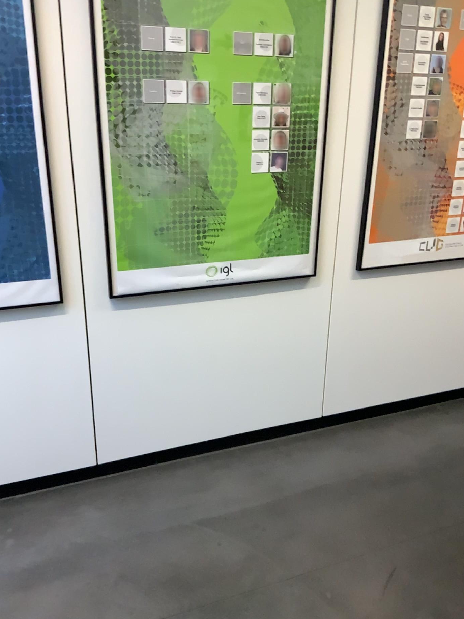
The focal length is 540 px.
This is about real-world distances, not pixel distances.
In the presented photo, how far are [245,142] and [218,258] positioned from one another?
1.55 ft

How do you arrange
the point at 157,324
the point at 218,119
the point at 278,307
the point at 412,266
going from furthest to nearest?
the point at 412,266 > the point at 278,307 > the point at 157,324 > the point at 218,119

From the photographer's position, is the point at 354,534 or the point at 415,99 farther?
the point at 415,99

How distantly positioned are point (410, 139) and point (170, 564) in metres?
1.98

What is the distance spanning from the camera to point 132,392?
2304 millimetres

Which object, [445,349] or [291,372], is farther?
[445,349]

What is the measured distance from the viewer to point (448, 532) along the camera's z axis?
2.13 meters

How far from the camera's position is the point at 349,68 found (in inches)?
85.4

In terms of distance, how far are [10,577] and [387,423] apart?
186 centimetres

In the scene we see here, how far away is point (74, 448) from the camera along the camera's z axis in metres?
2.29

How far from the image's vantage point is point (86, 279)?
206 centimetres

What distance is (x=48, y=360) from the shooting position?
212cm

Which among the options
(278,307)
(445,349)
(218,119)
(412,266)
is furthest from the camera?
(445,349)

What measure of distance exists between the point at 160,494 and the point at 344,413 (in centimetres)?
105

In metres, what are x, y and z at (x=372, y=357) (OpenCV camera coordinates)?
(0.71, 0.24, 2.73)

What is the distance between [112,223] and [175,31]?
28.0 inches

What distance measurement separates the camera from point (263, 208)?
2211 mm

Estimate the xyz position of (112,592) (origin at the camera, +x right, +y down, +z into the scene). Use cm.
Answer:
(-41, 96, 185)

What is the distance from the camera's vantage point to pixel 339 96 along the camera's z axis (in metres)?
2.19

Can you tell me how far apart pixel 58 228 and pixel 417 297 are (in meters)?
1.75

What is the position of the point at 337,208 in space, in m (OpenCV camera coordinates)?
(0.46, -0.44, 2.36)

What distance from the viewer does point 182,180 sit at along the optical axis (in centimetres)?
204
